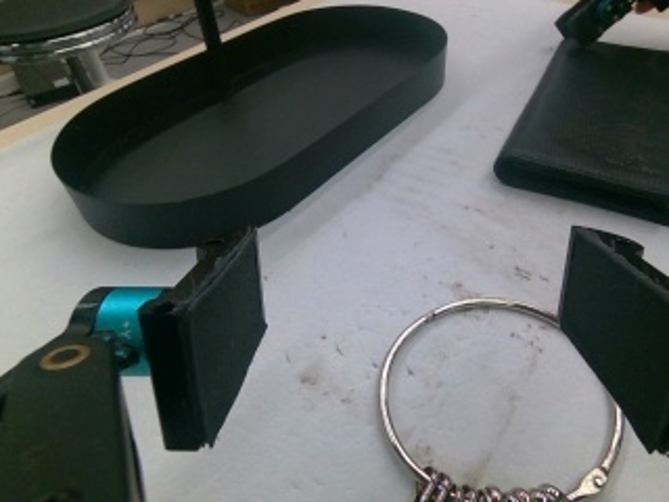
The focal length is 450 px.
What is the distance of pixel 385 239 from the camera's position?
0.227 m

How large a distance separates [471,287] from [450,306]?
16 millimetres

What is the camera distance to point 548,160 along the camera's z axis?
0.234 meters

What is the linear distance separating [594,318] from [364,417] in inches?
3.77

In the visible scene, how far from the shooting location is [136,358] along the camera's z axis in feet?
0.263

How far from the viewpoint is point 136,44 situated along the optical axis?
2195mm

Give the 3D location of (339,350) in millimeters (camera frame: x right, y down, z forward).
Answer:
(3, 40, 183)

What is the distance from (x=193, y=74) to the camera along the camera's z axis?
338mm

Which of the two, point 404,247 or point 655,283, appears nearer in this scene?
point 655,283

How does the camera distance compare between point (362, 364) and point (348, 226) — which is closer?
point (362, 364)

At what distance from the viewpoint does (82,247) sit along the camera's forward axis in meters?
0.244

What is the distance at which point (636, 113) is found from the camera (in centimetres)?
26.2

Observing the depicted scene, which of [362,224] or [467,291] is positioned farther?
[362,224]

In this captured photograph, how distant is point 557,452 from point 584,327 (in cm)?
7.6

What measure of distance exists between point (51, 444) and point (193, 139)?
284mm

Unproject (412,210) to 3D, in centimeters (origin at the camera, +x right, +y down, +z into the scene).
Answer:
(4.2, -2.2, 24.1)

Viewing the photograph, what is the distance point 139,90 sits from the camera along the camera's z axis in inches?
12.37
